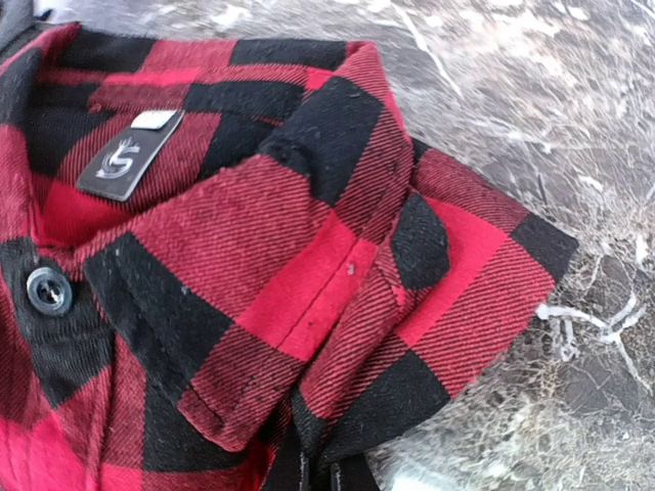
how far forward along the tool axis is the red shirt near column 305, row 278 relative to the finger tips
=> Around 0.6 inches
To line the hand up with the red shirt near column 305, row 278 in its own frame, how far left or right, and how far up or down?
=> 0.1 inches left / 1.6 inches up
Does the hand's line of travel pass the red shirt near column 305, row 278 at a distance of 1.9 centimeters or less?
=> No
